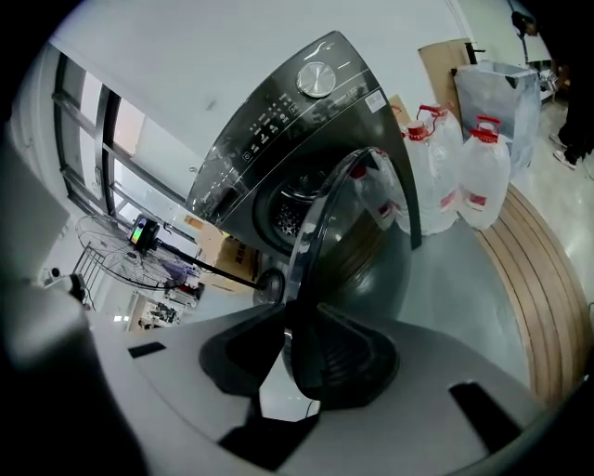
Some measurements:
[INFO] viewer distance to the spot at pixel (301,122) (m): 0.219
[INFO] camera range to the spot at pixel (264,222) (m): 0.434
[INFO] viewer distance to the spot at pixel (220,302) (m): 1.766
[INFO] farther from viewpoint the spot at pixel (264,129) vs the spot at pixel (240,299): spot at pixel (240,299)
